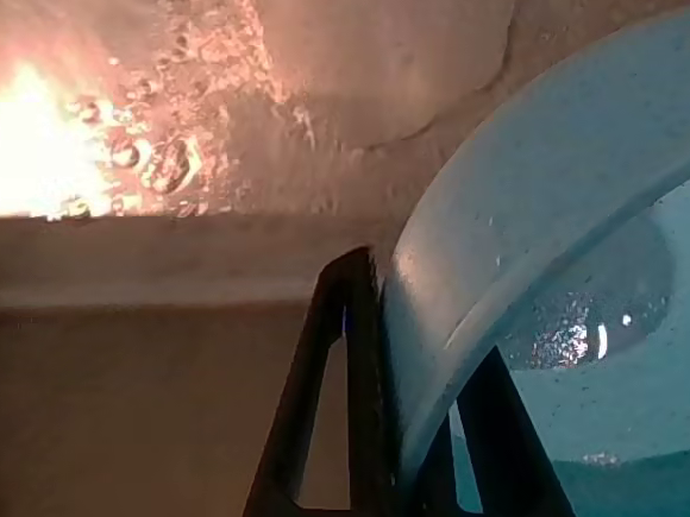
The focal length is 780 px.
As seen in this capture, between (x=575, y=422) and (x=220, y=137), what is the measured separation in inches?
10.94

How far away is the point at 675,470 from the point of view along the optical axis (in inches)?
6.33

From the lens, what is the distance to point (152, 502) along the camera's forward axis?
0.29 meters

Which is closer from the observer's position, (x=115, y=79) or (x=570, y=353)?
(x=570, y=353)

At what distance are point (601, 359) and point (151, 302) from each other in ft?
0.98

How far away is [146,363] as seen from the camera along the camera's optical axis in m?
0.37

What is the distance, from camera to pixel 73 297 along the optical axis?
39.5 centimetres

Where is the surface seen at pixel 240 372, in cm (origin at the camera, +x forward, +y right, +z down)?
(38.0, -5.2, 5.7)

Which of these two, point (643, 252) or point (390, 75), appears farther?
point (390, 75)

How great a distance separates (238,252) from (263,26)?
11.7cm

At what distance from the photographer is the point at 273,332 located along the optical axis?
0.41 meters

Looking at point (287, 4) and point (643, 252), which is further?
point (287, 4)

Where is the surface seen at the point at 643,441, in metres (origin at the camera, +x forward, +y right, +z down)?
(0.162, 0.062, 0.038)

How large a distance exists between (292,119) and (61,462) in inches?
8.02

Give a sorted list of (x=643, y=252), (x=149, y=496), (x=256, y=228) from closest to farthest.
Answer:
(x=643, y=252) → (x=149, y=496) → (x=256, y=228)

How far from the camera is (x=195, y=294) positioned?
417mm

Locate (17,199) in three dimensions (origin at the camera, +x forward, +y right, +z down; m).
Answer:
(0.363, -0.156, -0.028)

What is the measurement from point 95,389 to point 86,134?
12.1cm

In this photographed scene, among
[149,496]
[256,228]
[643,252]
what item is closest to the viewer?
[643,252]

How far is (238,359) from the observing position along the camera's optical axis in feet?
1.27

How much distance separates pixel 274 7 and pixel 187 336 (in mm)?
170

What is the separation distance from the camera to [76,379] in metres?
0.35

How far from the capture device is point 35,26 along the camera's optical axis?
34.5 centimetres
